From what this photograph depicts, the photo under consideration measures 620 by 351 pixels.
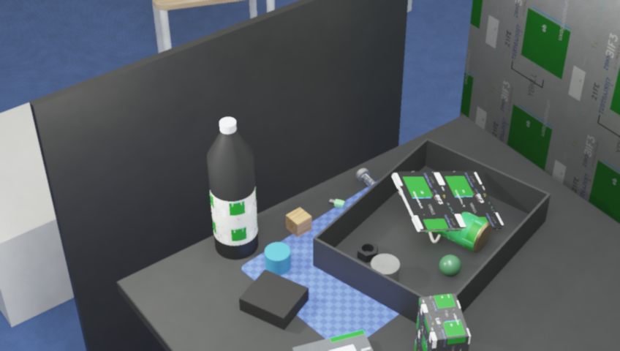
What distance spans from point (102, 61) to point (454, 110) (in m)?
1.41

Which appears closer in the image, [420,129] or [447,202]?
[447,202]

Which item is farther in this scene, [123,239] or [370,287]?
[123,239]

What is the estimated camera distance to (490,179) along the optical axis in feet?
6.92

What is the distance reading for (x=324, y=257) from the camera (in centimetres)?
194.5

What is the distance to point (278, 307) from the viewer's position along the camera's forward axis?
1854mm

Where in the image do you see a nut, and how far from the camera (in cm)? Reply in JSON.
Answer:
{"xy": [367, 248], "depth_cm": 200.5}

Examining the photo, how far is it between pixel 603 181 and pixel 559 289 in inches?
10.83

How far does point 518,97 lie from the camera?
85.71 inches

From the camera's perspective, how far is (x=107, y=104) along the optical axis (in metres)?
2.02

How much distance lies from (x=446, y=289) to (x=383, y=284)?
0.458 ft

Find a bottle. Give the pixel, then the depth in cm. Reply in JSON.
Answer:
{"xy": [232, 193], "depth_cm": 188.5}

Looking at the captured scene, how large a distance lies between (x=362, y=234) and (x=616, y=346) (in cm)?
54.0

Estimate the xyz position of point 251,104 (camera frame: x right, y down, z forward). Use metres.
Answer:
(-0.132, -0.162, 2.269)

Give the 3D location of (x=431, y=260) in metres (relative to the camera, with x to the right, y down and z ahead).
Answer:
(0.241, 0.169, 1.988)

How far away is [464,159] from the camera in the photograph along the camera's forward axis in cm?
212.7

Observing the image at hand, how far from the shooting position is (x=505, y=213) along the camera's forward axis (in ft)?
6.87

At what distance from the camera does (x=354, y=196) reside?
2143 millimetres

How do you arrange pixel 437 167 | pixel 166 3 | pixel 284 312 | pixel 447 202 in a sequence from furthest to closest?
pixel 166 3 → pixel 437 167 → pixel 447 202 → pixel 284 312
